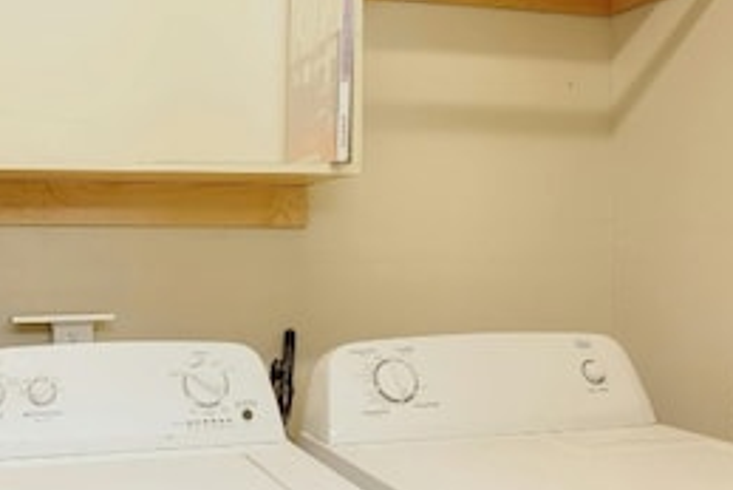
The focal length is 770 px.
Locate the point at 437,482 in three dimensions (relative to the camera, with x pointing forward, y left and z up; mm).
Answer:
(1163, -91, -344)

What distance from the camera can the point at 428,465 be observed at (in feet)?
4.13

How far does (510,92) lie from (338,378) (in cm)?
91

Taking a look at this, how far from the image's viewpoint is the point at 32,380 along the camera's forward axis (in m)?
1.17

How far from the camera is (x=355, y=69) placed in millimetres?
1405

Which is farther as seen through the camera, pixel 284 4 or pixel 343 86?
pixel 284 4

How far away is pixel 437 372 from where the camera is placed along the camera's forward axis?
58.6 inches

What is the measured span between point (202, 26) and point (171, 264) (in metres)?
0.51

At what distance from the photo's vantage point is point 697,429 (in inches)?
72.6

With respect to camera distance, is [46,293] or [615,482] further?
[46,293]

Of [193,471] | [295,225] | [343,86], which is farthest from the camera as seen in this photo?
[295,225]

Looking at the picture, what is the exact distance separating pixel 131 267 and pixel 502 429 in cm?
78

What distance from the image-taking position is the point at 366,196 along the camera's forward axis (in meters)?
1.80

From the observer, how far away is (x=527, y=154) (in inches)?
78.6

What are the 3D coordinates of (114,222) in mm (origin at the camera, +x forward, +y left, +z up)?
(1541, 522, 50)

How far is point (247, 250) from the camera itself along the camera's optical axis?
5.50ft

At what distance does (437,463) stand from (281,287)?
22.7 inches

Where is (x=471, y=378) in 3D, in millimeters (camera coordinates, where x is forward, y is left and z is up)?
(1514, -174, -248)

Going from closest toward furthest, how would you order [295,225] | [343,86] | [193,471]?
[193,471] < [343,86] < [295,225]

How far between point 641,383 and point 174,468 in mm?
1049

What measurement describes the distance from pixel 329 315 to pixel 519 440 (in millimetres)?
480

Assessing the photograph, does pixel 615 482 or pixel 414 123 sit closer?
pixel 615 482

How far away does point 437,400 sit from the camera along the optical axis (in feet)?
4.80
